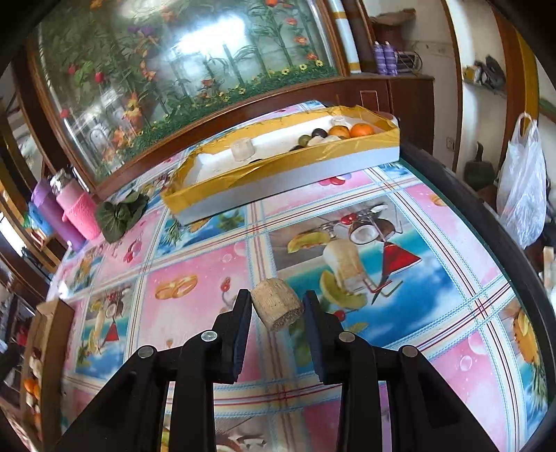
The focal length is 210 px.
(1) Now determine: the spot at pixel x=227, y=103 or the spot at pixel x=369, y=331, which is farther from the camera? Tell me briefly.
Solution: That would be the spot at pixel x=227, y=103.
(2) Now determine: the spot at pixel x=399, y=152 or the spot at pixel x=311, y=301, which is farther from the camera? Tell me briefly.
Solution: That would be the spot at pixel x=399, y=152.
(3) Now determine: the spot at pixel x=337, y=330 or the spot at pixel x=310, y=364, which is farther from the camera? Tell me briefly.
Solution: That would be the spot at pixel x=310, y=364.
(4) What's the distance between the spot at pixel x=310, y=364 and the spot at pixel x=154, y=82? Use inches. Roughly is fine. Tell me briefly.
Solution: About 55 inches.
